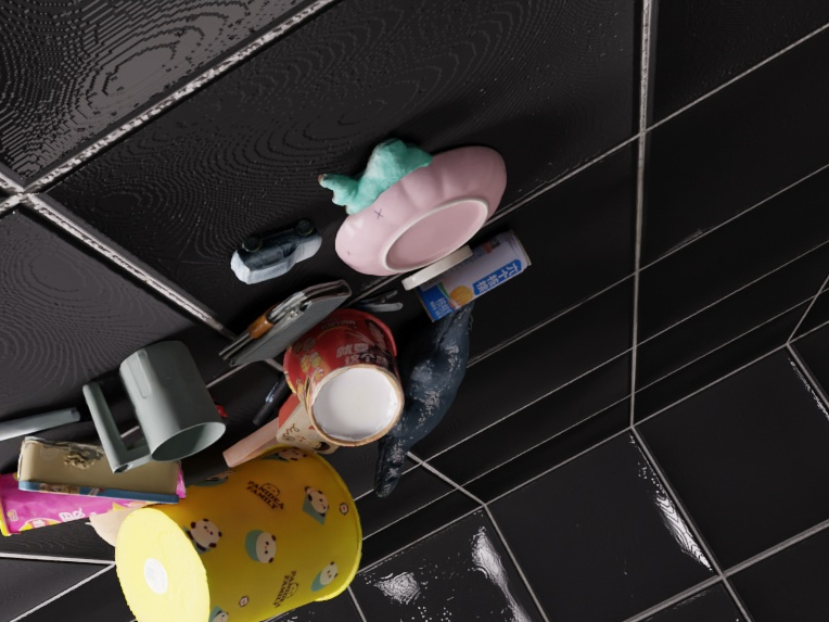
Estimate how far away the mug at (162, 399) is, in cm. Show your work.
Edge pixels: (97, 434), (206, 385)
Actual span ≈ 12.5 cm
Span in pixels = √((206 − 97)² + (434 − 385)²) = 120 px
Focal length ≈ 1000 px
Depth = focal length × actual span / span in pixels = 1000 × 12.5 / 120 = 104.2 cm
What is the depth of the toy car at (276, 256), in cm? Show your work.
Edge pixels: (230, 268), (321, 236)
Actual span ≈ 9.1 cm
Span in pixels = √((321 − 230)² + (268 − 236)²) = 96 px
Depth = focal length × actual span / span in pixels = 1000 × 9.1 / 96 = 94.8 cm
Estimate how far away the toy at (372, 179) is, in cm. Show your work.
Edge pixels: (332, 202), (426, 151)
Actual span ≈ 9.5 cm
Span in pixels = √((426 − 332)² + (202 − 151)²) = 107 px
Depth = focal length × actual span / span in pixels = 1000 × 9.5 / 107 = 88.8 cm
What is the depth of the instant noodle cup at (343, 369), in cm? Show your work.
Edge pixels: (345, 308), (345, 447)
Actual span ≈ 16.0 cm
Span in pixels = 447 − 308 = 139 px
Depth = focal length × actual span / span in pixels = 1000 × 16.0 / 139 = 115.1 cm
